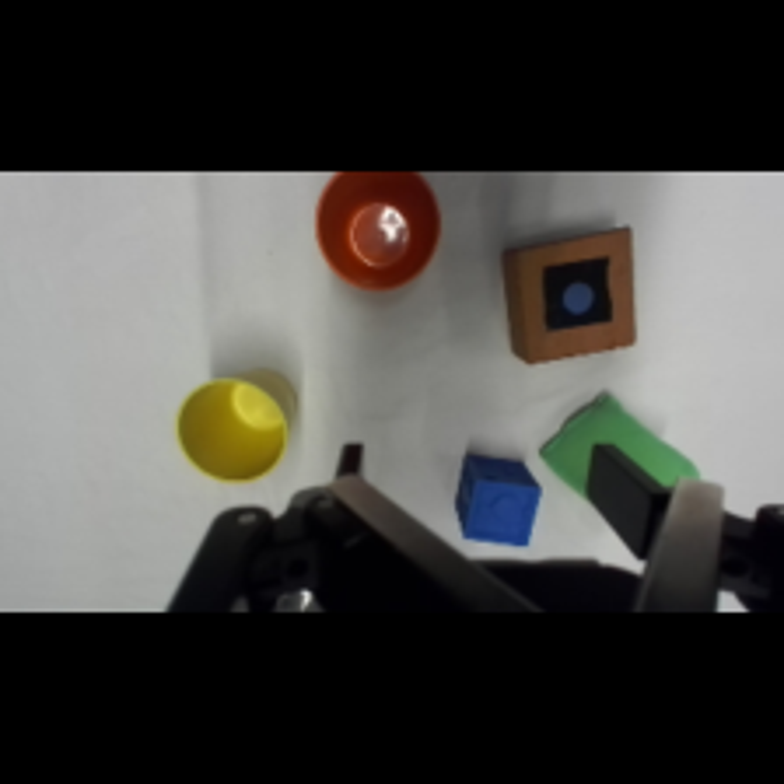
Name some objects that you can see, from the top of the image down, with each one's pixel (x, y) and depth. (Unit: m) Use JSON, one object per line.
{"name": "orange cup", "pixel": [376, 229], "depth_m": 0.343}
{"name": "brown wooden block", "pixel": [540, 330], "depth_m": 0.330}
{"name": "yellow cup", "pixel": [229, 428], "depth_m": 0.364}
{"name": "blue cube", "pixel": [498, 498], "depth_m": 0.352}

